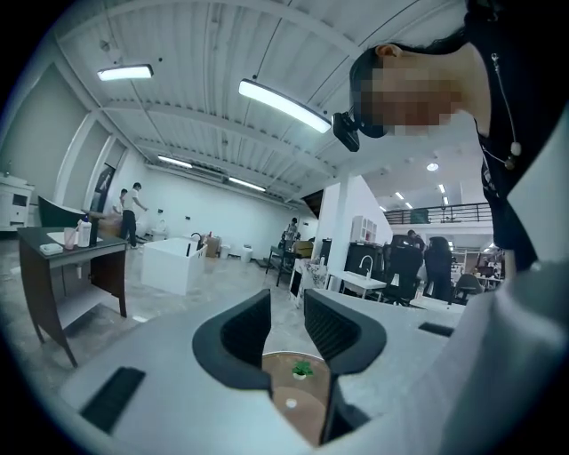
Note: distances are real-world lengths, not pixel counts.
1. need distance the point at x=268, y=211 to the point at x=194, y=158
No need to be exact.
10 ft
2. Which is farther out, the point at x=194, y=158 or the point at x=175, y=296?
The point at x=194, y=158
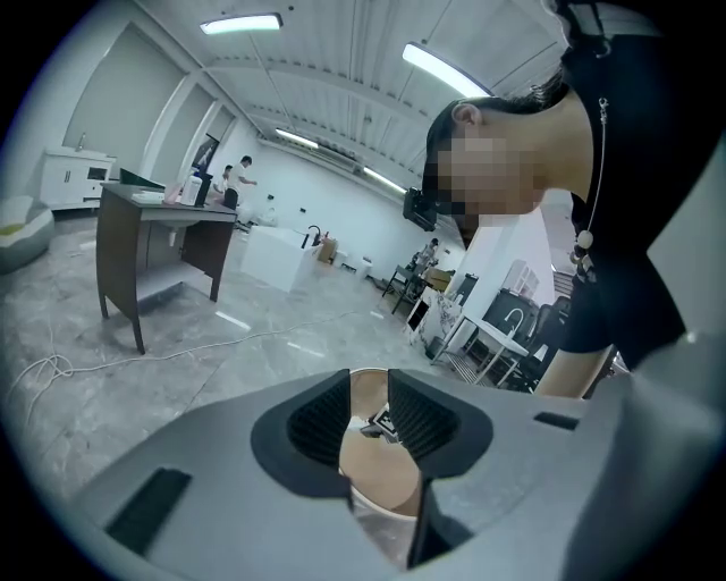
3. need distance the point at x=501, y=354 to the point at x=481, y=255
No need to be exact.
6 ft
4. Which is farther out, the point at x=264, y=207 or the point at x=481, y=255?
The point at x=264, y=207
